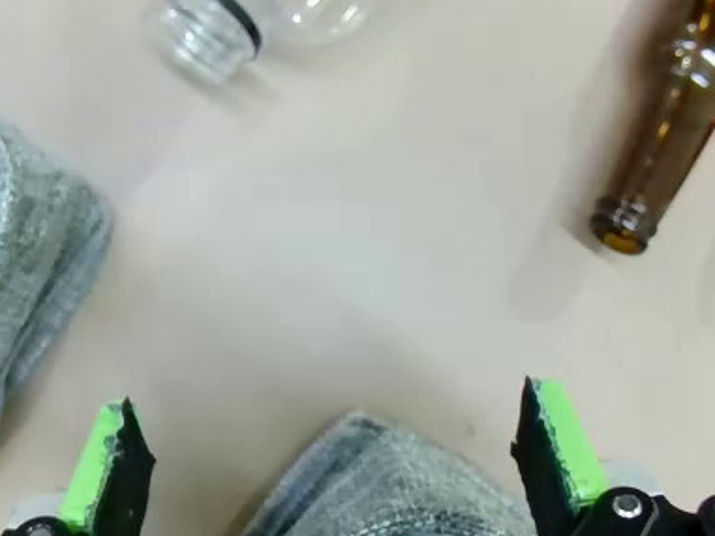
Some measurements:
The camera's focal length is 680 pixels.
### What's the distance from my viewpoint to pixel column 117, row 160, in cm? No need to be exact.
Approx. 24 cm.

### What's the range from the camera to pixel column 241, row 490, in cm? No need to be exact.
Approx. 24 cm.

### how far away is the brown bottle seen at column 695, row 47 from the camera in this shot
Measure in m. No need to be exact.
Approx. 0.25 m.

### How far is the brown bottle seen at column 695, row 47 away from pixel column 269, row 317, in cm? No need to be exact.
Approx. 21 cm.

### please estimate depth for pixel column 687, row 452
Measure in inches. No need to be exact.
Approx. 11 in.

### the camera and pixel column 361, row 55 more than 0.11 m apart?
Yep.

